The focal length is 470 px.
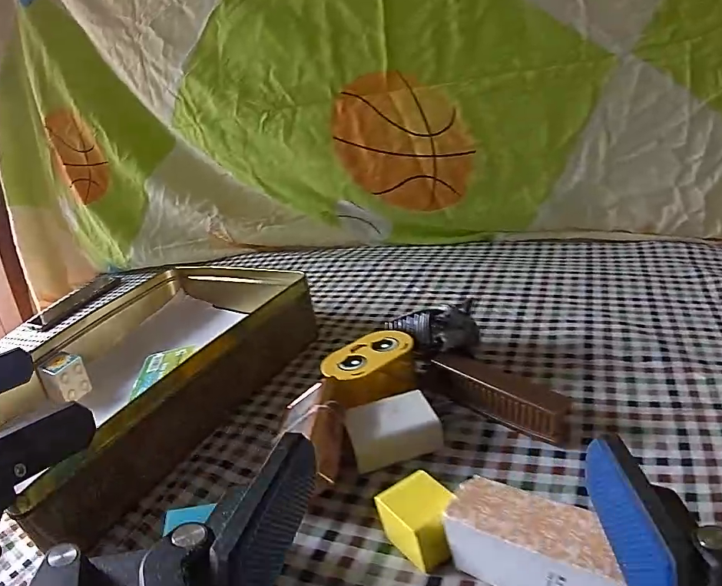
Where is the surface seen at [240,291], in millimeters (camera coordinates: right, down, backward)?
(-114, -2, -438)

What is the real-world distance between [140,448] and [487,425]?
198 millimetres

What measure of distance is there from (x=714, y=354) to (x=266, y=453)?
299mm

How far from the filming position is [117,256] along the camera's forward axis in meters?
0.668

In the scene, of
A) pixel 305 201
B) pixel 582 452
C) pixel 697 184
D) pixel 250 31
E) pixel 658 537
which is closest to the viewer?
pixel 658 537

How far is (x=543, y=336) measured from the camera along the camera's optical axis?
32.3 centimetres

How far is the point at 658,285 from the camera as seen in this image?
358 mm

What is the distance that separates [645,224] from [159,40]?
2.061 ft

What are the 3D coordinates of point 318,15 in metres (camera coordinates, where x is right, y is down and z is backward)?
(-0.058, -0.298, -0.449)

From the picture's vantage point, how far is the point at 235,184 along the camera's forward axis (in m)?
0.586

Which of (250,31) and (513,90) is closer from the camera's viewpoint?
(513,90)

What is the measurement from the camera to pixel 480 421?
0.828 ft

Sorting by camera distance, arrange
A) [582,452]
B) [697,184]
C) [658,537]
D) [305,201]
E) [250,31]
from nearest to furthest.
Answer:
[658,537]
[582,452]
[697,184]
[250,31]
[305,201]

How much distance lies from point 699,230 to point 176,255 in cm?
67.8

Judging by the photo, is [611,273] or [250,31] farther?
[250,31]

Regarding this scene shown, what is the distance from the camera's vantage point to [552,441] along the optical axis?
0.220 m

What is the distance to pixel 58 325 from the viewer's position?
55.8 centimetres

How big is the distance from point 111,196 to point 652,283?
2.330 feet

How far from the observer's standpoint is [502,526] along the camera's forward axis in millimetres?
138

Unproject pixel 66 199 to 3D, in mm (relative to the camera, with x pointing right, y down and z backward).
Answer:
(-496, -156, -663)

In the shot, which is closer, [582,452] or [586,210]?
[582,452]

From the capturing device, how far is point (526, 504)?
5.66 inches

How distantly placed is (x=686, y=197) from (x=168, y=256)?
67.4 cm
